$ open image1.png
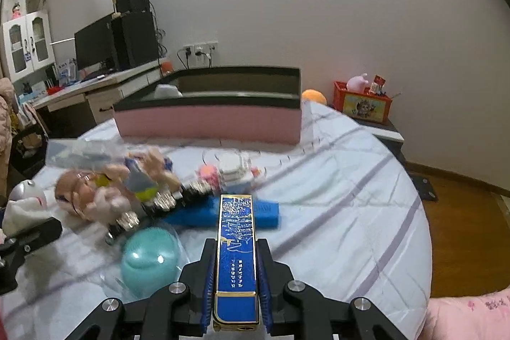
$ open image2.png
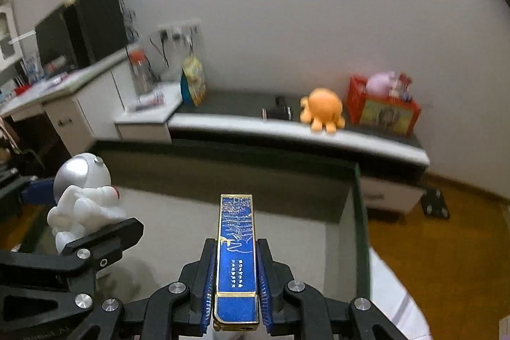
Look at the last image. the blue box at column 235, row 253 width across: 19 mm
